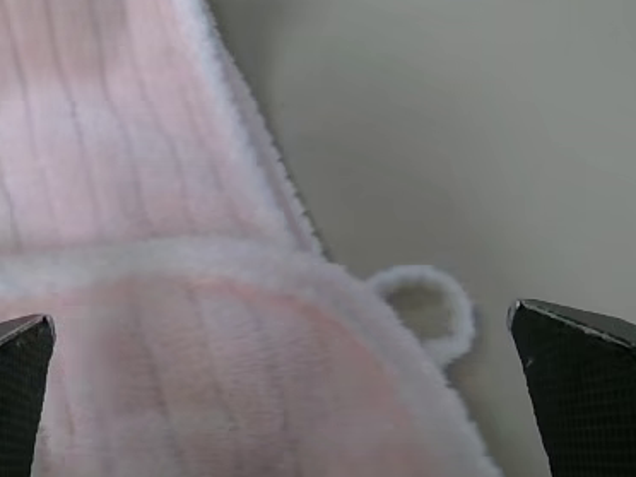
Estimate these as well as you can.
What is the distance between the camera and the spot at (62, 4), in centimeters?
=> approximately 18.1 cm
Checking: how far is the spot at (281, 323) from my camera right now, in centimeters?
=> approximately 13.8 cm
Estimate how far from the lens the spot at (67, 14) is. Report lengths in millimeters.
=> approximately 181 mm
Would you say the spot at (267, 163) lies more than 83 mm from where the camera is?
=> yes
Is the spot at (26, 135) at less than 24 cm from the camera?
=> yes
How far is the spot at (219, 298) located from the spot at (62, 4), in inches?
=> approximately 4.0 in
